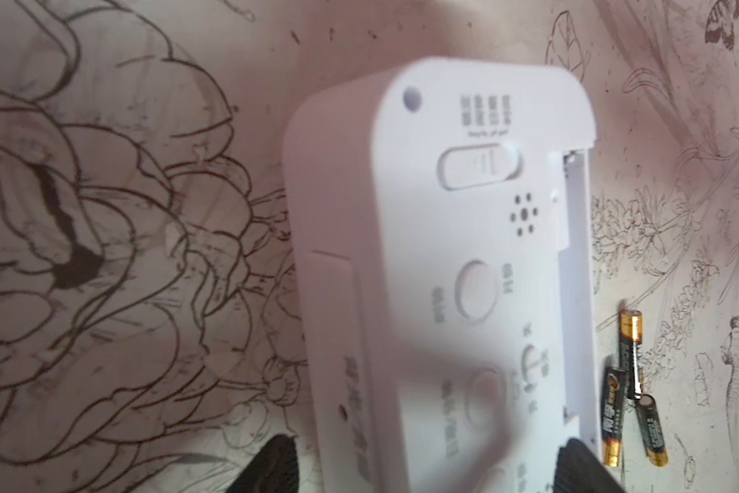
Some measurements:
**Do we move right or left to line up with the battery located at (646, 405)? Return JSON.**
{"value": "right"}

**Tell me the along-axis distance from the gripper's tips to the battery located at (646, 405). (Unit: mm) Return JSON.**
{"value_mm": 109}

